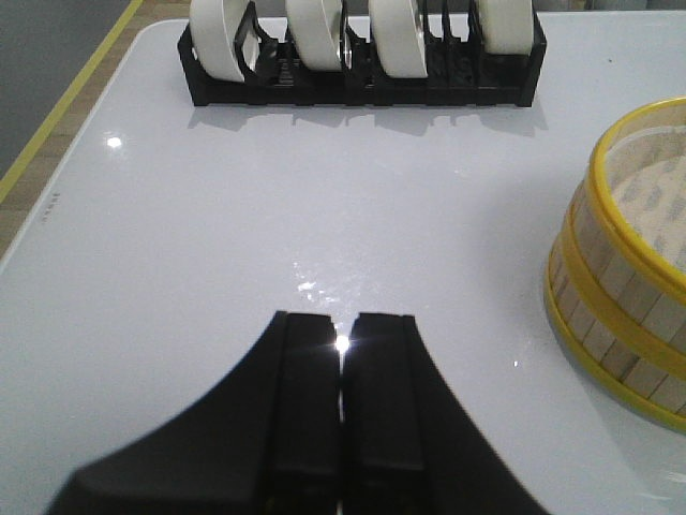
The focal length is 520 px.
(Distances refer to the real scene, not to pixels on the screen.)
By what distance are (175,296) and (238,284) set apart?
0.054m

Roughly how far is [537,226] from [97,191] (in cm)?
44.0

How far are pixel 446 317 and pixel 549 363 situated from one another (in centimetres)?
8.3

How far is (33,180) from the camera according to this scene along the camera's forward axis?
1726 mm

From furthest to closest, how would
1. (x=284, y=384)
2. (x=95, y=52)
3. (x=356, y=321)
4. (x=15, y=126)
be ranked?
1. (x=95, y=52)
2. (x=15, y=126)
3. (x=356, y=321)
4. (x=284, y=384)

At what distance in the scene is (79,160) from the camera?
58.0cm

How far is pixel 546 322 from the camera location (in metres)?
0.423

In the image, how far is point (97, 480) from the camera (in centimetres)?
6.2

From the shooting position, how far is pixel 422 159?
0.562 metres

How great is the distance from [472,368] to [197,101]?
444 mm

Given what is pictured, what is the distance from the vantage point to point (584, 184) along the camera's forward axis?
37.4 cm

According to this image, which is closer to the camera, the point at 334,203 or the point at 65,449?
the point at 65,449

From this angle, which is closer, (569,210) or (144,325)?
(569,210)

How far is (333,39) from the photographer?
59.0 centimetres

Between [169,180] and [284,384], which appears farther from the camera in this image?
[169,180]

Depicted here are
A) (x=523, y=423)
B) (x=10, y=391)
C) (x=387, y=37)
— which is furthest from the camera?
(x=387, y=37)

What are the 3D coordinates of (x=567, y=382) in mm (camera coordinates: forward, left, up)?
(389, -164, -109)

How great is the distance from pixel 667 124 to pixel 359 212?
0.262 m

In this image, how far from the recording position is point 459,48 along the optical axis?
0.663 meters

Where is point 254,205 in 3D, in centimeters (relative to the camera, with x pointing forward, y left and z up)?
(52.5, 8.9, 2.8)

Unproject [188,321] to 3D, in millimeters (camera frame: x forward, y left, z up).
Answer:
(437, 129, -73)

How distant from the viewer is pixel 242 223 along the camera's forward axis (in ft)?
1.669

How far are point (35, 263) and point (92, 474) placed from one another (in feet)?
1.610
